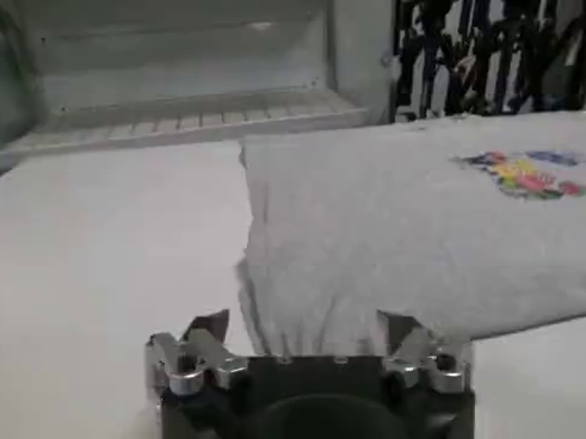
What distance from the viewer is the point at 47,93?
46.28 inches

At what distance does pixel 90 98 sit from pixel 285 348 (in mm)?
1251

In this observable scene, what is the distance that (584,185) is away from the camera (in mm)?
399

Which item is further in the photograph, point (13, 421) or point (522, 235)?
point (522, 235)

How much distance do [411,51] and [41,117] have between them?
1.140 meters

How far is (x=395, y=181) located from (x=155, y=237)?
10.03 inches

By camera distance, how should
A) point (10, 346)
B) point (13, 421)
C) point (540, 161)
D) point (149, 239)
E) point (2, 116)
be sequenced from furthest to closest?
point (2, 116)
point (540, 161)
point (149, 239)
point (10, 346)
point (13, 421)

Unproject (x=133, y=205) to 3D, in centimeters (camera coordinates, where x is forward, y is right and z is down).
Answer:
(41.5, -17.1, -1.5)

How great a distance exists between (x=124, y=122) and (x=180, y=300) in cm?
92.6

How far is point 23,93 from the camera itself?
1.129 m

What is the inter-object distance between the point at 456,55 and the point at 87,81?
1064 mm

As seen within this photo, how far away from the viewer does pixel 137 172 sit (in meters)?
0.515

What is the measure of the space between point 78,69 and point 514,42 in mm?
1303

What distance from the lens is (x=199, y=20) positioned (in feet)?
3.857

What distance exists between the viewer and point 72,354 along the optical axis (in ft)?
0.747

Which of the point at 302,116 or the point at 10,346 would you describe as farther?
the point at 302,116

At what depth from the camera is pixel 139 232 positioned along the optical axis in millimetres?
362

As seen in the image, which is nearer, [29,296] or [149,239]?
[29,296]

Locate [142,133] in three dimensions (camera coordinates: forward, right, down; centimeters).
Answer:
(96.4, -37.3, -21.4)

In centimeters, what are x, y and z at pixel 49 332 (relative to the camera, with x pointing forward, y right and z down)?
(24.6, -15.7, 7.3)

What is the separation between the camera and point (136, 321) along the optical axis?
25.3cm

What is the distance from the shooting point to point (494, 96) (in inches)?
48.79

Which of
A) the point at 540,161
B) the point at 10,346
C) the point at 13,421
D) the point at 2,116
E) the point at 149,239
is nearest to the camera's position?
the point at 13,421
